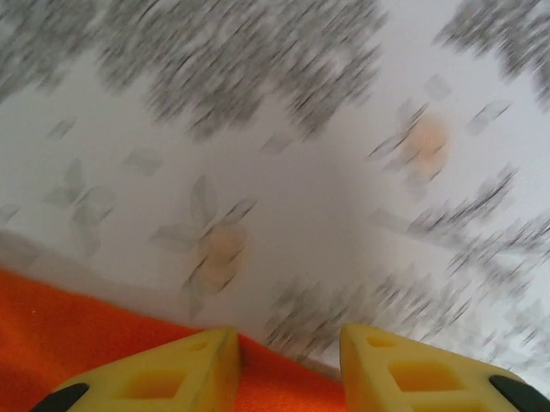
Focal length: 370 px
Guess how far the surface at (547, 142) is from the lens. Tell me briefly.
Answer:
The surface at (547, 142) has a depth from the camera of 10.5 cm.
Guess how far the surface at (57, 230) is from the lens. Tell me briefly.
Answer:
The surface at (57, 230) has a depth from the camera of 8.6 cm.
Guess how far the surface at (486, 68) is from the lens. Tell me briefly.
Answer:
The surface at (486, 68) has a depth from the camera of 10.1 cm.
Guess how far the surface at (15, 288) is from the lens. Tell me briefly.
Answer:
The surface at (15, 288) has a depth from the camera of 8.5 cm.
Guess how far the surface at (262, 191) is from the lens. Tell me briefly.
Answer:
The surface at (262, 191) has a depth from the camera of 9.3 cm.
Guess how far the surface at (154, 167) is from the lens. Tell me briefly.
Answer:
The surface at (154, 167) has a depth from the camera of 8.9 cm.
